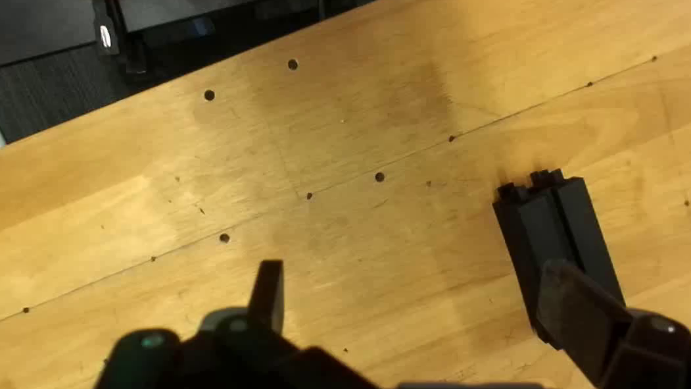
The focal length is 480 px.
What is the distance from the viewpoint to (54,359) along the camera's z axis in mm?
450

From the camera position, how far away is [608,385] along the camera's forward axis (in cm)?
8.9

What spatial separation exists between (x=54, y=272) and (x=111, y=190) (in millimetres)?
96

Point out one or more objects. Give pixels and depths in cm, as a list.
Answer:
- block (541, 224): 44.7 cm

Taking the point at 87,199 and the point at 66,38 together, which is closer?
the point at 87,199

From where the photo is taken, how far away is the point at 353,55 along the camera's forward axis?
0.447m

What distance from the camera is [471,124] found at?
1.541 feet

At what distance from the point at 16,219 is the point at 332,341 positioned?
0.319m

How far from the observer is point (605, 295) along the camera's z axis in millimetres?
132

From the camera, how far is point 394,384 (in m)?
0.499

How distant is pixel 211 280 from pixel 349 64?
0.796ft

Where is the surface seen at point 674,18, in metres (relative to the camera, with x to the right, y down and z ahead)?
(0.311, -0.166, 0.479)

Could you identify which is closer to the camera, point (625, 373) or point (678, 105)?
point (625, 373)

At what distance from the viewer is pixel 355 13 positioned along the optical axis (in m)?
0.442

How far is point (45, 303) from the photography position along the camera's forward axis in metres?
0.441

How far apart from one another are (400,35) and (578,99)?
0.605 feet

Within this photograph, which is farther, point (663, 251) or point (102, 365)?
point (663, 251)

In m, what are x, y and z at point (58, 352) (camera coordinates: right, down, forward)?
(-0.278, 0.153, 0.450)
